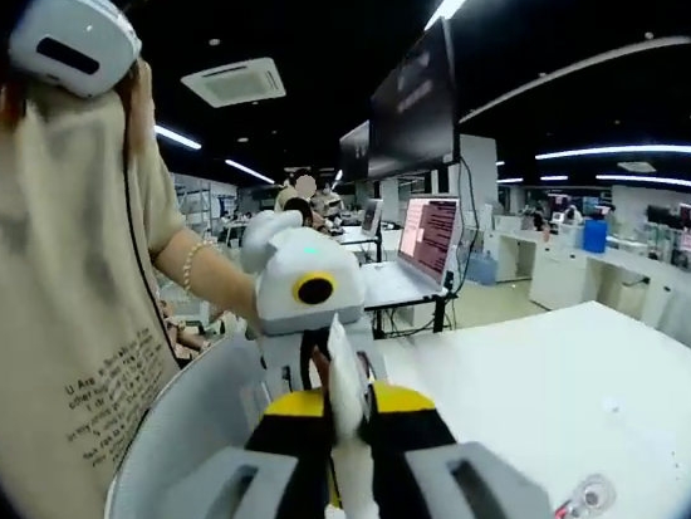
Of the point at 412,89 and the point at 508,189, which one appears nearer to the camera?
the point at 412,89

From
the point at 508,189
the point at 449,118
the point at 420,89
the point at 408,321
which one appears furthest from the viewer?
the point at 508,189

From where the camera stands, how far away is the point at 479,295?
9.538ft

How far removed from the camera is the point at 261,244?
169 millimetres

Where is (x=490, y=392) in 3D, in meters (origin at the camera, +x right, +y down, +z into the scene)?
(0.279, 0.255, 0.404)

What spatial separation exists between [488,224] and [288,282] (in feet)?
12.762

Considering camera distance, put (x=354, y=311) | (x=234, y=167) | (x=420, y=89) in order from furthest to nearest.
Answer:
1. (x=234, y=167)
2. (x=420, y=89)
3. (x=354, y=311)

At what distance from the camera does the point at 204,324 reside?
161.5 centimetres

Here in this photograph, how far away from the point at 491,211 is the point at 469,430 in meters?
3.756

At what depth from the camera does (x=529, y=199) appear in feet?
14.831

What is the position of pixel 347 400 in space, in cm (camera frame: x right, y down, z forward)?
(0.0, 5.3, 9.0)

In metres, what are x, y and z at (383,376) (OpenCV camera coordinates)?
(0.026, 0.080, 0.167)

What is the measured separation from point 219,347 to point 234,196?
5.755 metres

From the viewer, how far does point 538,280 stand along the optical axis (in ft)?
7.801

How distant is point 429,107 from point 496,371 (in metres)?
0.586

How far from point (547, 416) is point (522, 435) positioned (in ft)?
0.245

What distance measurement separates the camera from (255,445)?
0.060 m

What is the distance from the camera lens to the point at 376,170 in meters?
0.886

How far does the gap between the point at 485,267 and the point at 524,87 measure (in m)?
2.442

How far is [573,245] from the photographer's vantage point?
196.7 cm

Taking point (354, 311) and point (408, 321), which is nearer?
point (354, 311)

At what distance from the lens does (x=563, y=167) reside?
3.875m

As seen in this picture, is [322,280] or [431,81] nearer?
[322,280]
